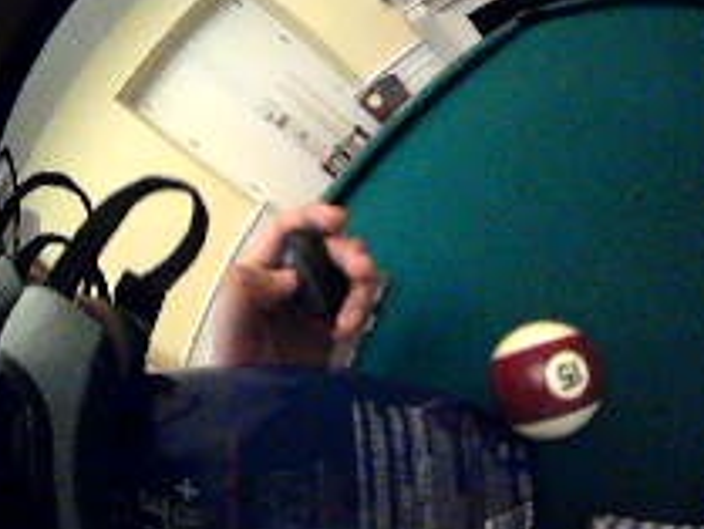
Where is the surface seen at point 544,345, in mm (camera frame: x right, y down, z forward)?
(84, 36, 90)

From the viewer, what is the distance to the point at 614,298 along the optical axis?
0.327ft

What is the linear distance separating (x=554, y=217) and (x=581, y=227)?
26mm

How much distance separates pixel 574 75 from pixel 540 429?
40.0cm

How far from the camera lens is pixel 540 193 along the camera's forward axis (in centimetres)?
18.1

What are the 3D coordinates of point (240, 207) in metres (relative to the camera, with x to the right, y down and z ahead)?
(-0.851, -0.432, 1.857)

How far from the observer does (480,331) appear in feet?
0.55

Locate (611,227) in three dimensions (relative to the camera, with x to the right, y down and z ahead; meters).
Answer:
(0.174, -0.027, 0.116)

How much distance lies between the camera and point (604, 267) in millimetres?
112

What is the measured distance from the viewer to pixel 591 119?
0.520 ft

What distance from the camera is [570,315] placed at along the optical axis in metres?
0.12

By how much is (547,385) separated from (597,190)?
163 millimetres

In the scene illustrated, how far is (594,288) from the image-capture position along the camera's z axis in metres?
0.11

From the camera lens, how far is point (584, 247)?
130mm

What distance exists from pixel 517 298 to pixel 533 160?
0.15m

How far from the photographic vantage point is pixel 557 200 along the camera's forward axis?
164 mm

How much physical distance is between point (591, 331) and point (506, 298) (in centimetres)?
6.6
